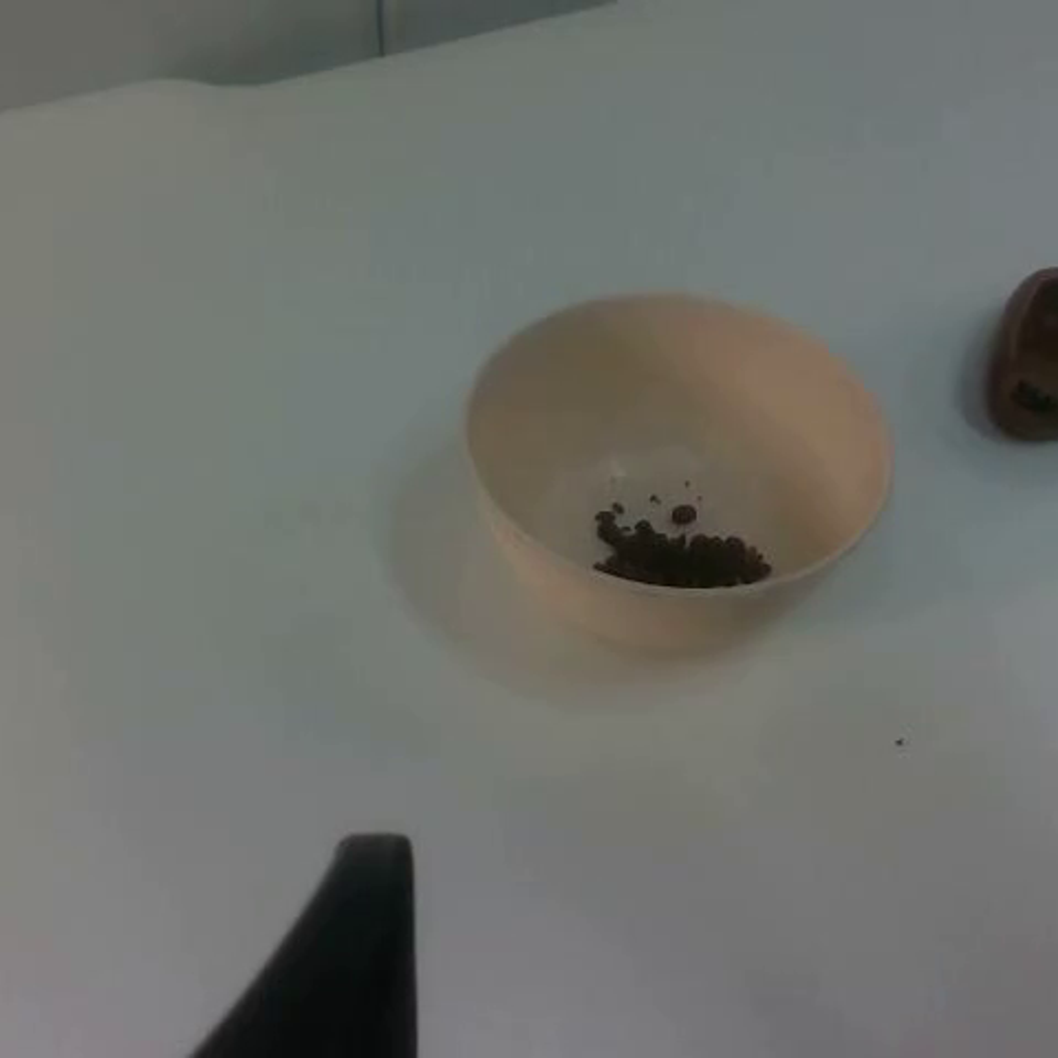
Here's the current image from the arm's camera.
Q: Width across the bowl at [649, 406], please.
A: 5.5 inches
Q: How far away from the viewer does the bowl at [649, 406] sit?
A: 20.9 inches
